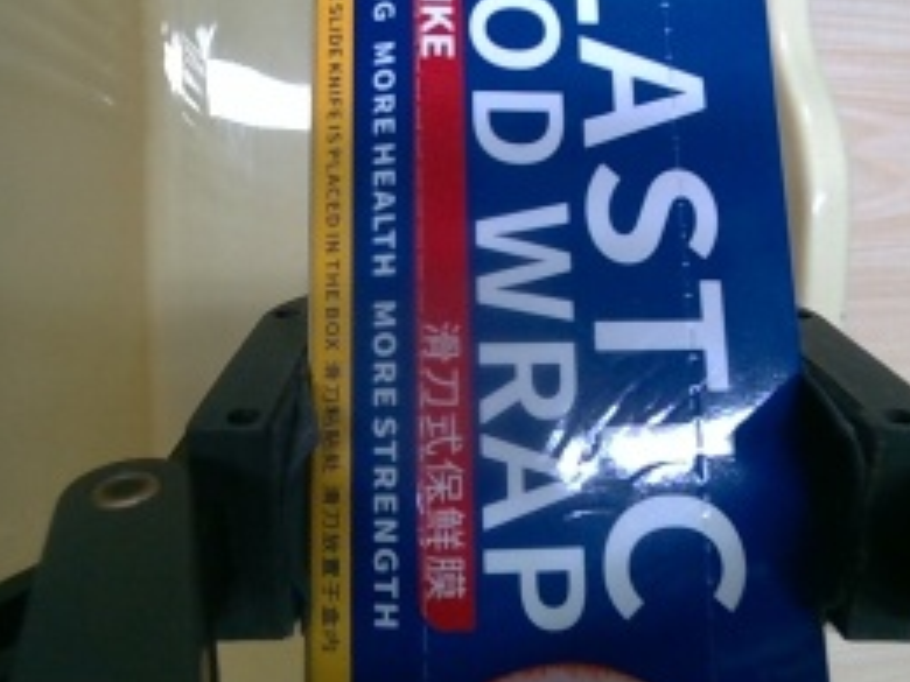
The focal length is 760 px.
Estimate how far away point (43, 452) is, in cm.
16.6
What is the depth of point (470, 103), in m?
0.089
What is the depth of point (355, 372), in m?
0.083
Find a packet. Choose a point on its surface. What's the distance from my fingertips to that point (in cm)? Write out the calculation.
Where the fingertips would meet: pixel (523, 351), depth ≈ 11.4 cm
Packet: pixel (558, 519), depth ≈ 8.1 cm
Forward = object depth - fingertip depth = 8.1 - 11.4 = -3.3 cm
Right of the fingertips ≈ 0.1 cm
Down from the fingertips ≈ 1.6 cm
Total distance = sqrt(forward^2 + right^2 + down^2) = sqrt((-3.3)^2 + 0.1^2 + 1.6^2) = 3.7 cm
